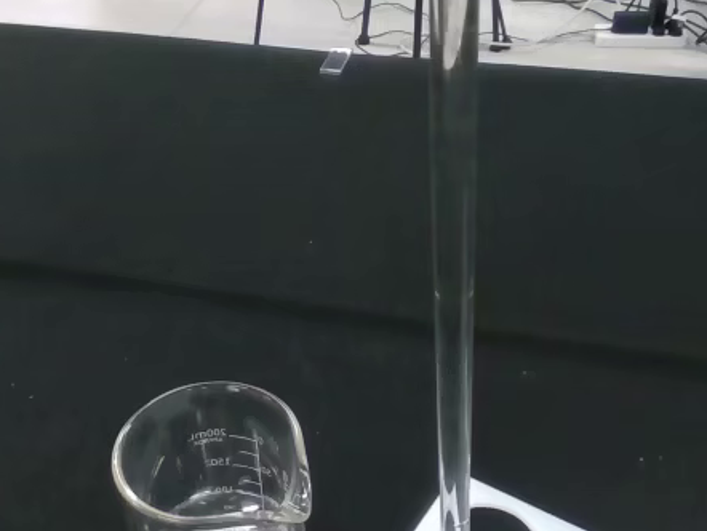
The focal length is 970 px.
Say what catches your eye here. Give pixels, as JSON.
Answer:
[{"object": "glass rod", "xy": [448, 307]}]

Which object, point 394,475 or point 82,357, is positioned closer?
point 394,475

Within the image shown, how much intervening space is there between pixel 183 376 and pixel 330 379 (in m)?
0.078

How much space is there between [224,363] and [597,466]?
0.645ft

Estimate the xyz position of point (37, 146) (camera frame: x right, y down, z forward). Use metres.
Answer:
(-0.231, -0.087, 0.710)

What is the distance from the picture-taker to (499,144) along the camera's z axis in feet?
2.308

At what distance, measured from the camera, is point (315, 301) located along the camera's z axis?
1.852 feet

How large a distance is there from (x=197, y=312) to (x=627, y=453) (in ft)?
0.800

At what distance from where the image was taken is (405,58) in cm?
79.9

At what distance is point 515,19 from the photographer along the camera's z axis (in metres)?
2.716

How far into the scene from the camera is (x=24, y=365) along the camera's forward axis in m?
0.523

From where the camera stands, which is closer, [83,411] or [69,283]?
[83,411]

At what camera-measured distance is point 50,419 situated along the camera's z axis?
0.490 metres

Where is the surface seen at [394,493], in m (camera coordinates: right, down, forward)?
(0.019, 0.106, 0.452)

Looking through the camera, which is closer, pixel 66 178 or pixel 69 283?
pixel 69 283

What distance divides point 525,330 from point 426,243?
3.82 inches

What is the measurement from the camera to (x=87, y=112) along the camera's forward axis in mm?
749

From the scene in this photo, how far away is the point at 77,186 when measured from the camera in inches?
26.21
